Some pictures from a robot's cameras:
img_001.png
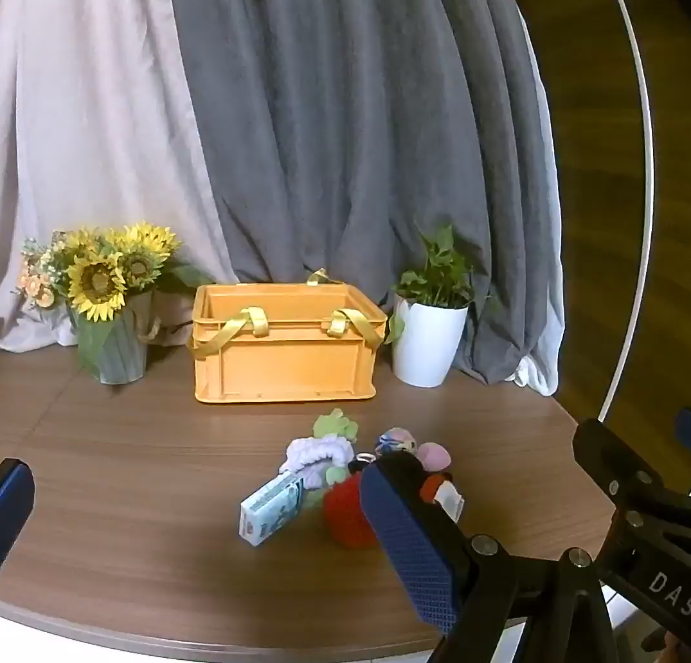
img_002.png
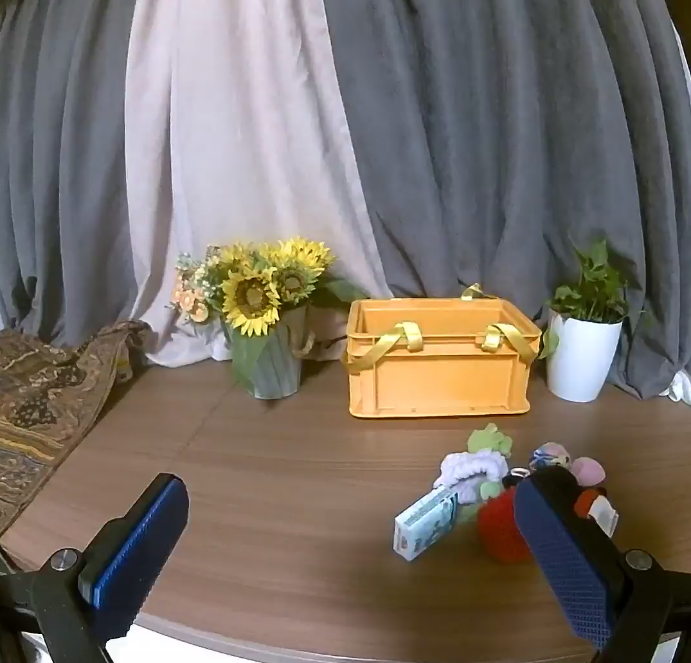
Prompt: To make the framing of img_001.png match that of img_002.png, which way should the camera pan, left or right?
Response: left

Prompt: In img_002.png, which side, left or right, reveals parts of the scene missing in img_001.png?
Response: left

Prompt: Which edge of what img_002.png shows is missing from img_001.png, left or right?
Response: left

